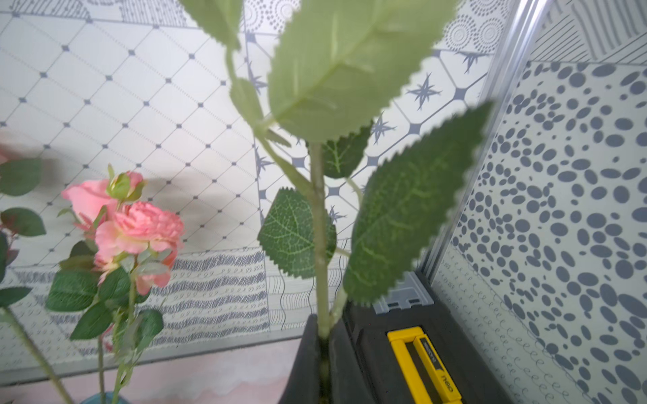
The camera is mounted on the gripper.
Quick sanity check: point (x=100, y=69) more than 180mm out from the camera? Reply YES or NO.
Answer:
YES.
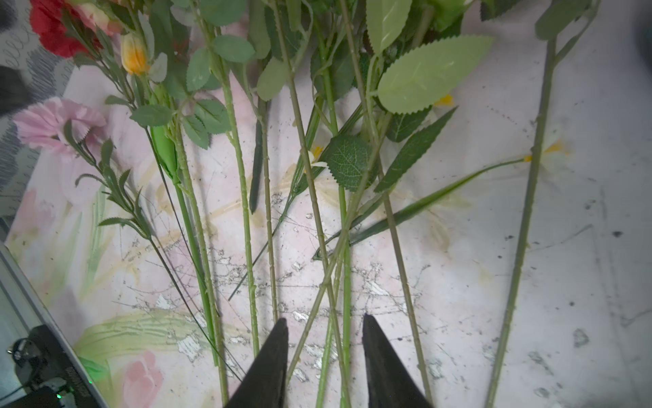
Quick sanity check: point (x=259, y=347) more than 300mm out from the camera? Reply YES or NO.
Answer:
NO.
